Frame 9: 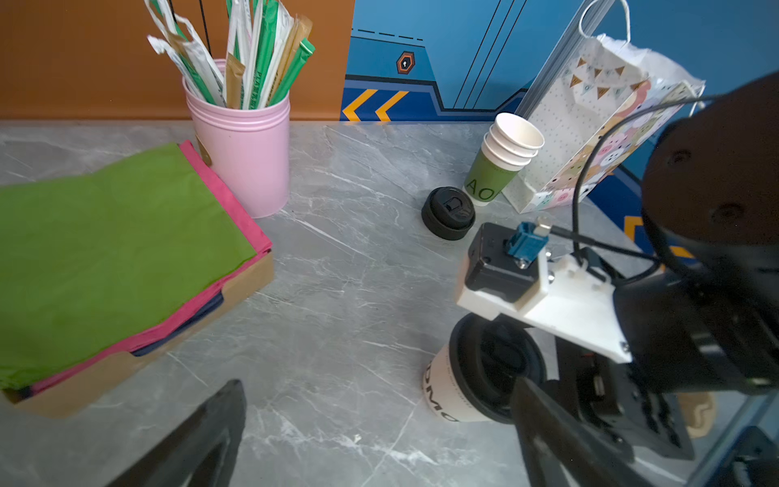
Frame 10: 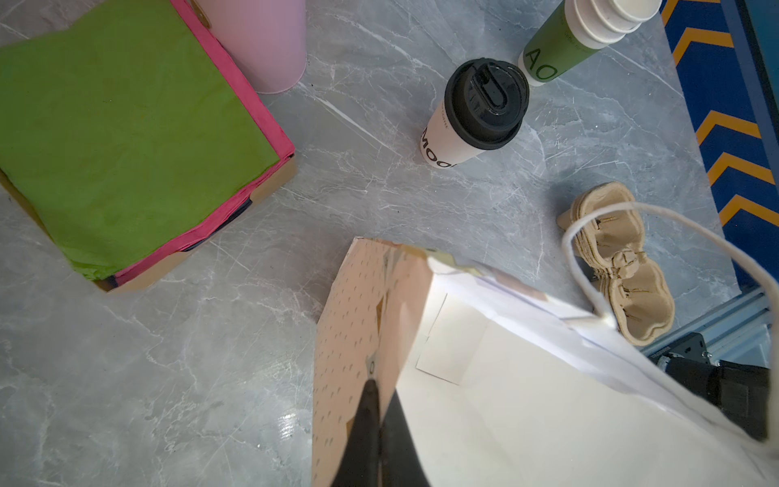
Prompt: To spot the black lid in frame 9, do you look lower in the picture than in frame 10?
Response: yes

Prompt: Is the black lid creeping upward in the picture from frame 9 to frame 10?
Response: yes

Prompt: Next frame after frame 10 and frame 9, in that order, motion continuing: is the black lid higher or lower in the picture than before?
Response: lower

